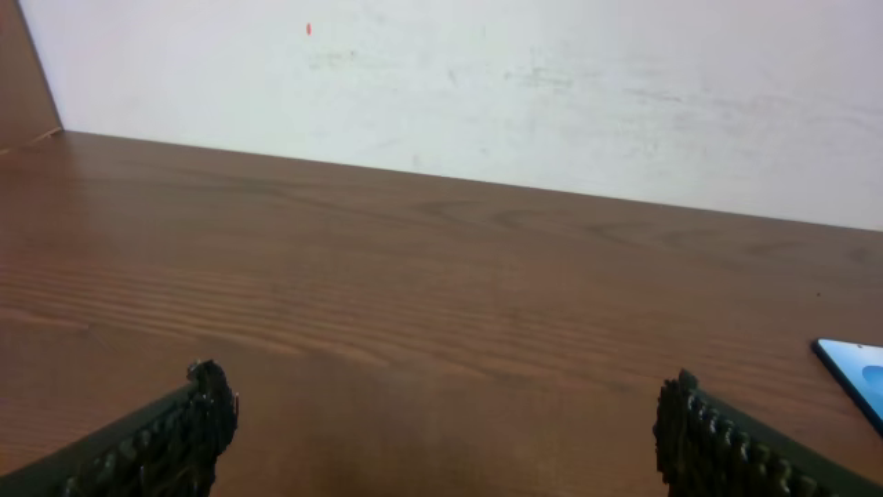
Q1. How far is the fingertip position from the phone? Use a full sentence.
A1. Measured from the fingertips, the phone is 43.7 cm away.

